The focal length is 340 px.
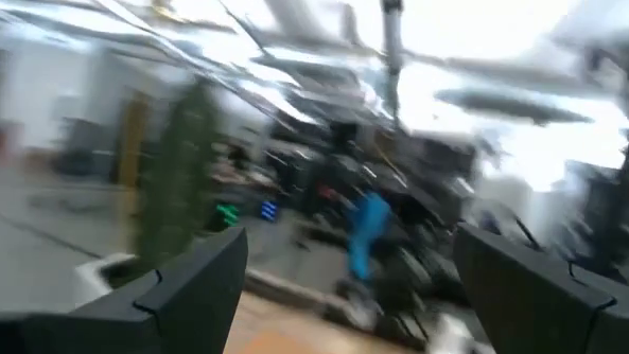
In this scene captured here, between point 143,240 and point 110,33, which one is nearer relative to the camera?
point 143,240

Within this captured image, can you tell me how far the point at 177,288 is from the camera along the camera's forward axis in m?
0.066

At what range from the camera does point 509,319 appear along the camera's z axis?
0.262ft

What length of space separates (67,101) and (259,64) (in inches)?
106.21

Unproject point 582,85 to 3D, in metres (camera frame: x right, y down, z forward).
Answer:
(2.870, -0.982, 3.618)

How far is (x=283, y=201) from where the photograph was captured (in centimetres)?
522.5

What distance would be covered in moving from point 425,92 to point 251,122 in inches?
99.90

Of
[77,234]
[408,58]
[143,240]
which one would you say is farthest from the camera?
[408,58]

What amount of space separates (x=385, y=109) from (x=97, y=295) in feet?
14.923

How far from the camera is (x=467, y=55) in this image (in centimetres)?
371.9

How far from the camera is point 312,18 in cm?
386.6

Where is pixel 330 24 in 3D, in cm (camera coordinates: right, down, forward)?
(18.0, -172.8, 387.9)

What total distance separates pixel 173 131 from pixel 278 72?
472.2 centimetres

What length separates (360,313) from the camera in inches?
31.76

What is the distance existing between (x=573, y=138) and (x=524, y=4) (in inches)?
74.35

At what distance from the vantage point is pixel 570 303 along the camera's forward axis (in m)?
0.063

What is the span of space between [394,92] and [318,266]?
2.361m

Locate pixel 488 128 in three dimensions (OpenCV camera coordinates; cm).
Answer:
(215.6, -59.9, 422.7)

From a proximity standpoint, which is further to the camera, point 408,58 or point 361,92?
point 361,92

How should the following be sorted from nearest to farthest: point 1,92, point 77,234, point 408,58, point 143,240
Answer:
point 143,240
point 77,234
point 408,58
point 1,92

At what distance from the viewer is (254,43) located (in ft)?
14.605

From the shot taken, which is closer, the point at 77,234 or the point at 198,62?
the point at 77,234

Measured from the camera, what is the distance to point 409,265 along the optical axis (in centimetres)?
48.0
